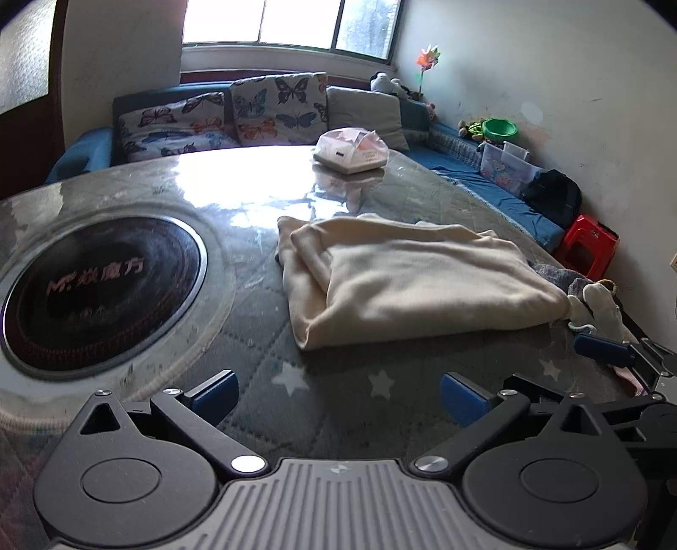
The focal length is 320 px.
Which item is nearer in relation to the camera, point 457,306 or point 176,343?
point 176,343

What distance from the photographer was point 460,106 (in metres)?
2.08

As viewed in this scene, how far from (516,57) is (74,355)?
2.65 m

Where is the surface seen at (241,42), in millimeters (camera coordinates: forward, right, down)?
(1834, -804, -2081)

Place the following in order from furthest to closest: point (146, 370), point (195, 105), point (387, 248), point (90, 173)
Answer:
point (195, 105) → point (90, 173) → point (387, 248) → point (146, 370)

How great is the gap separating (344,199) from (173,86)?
5.785ft

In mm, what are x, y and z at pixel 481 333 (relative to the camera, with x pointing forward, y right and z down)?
(248, 120, 30)

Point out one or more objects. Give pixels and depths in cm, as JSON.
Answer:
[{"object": "tissue box", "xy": [351, 150], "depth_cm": 47.1}, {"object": "round black cooktop", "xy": [97, 292], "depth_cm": 20.8}, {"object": "quilted table cover", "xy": [339, 406], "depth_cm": 17.8}, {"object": "cream garment", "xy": [406, 279], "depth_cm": 24.6}]

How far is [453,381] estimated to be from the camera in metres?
0.12

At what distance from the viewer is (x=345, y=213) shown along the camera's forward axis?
369 millimetres

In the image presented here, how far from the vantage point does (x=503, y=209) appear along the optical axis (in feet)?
4.75

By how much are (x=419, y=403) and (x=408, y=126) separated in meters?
2.42

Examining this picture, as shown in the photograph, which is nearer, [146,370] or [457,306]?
[146,370]

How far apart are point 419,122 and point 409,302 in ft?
8.10

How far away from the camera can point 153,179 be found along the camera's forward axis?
382 millimetres

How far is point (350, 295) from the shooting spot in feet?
0.69

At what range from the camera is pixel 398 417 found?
7.03 inches

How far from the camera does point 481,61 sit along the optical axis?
1.74m
